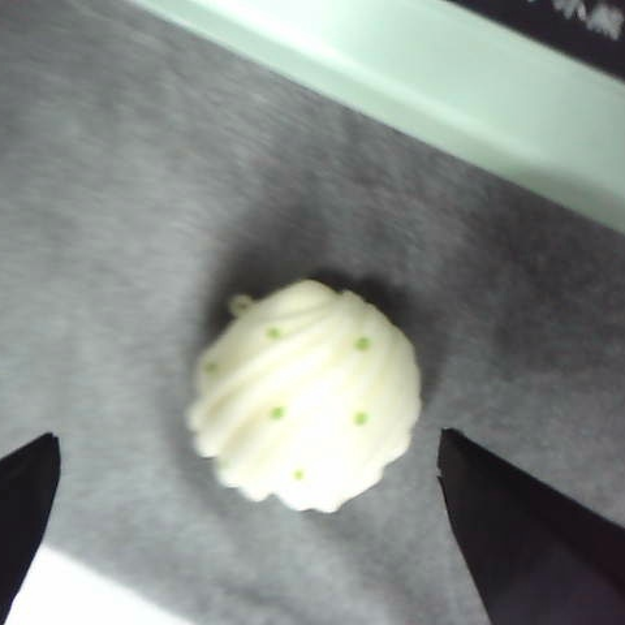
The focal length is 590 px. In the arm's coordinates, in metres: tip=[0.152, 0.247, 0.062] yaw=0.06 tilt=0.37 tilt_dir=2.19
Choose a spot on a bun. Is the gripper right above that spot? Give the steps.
Bun: at (307, 392)
Going straight down, the gripper lands at: (265, 433)
Offset right in the image ≈ 0.010 m
Offset up in the image ≈ 0.010 m
Image right, in the arm's axes = (cos(yaw), sin(yaw)) = (cos(0.06), sin(0.06)) = (0.998, 0.060)
Image up, in the arm's axes = (-sin(yaw), cos(yaw)) = (-0.060, 0.998)
Move = offset right * image right + offset up * image up = 0.010 * (0.998, 0.060) + 0.010 * (-0.060, 0.998) = (0.009, 0.011) m
New position = tip + move = (0.152, 0.247) + (0.009, 0.011) = (0.161, 0.258) m
Distance to move = sqrt(0.009^2 + 0.011^2) = 0.014 m
Lined up (within 0.02 m)? 0.014 < 0.02, so yes
